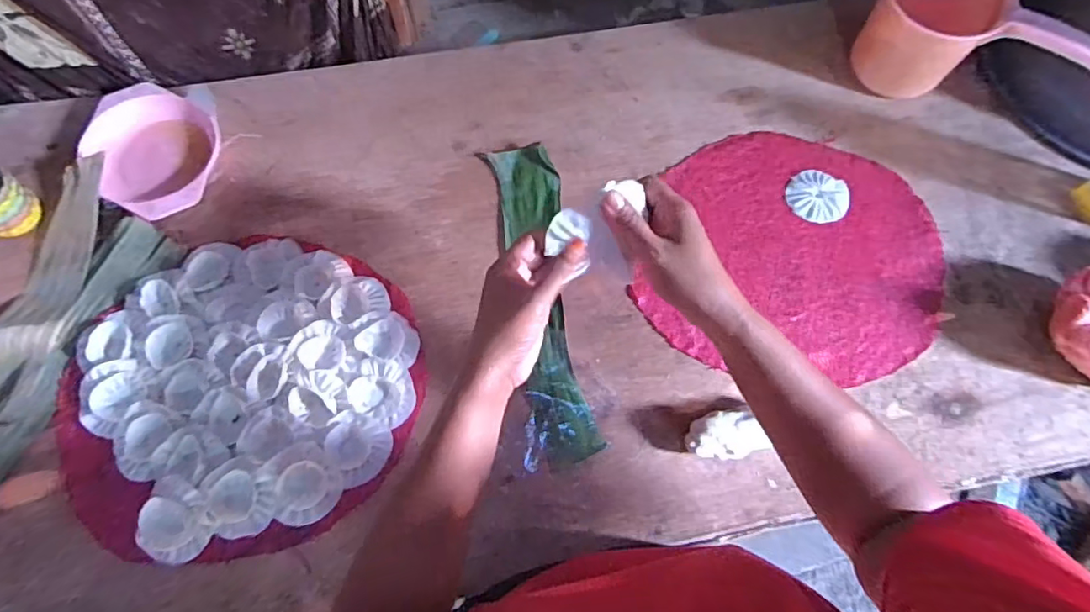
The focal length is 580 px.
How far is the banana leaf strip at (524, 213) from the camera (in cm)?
63.5
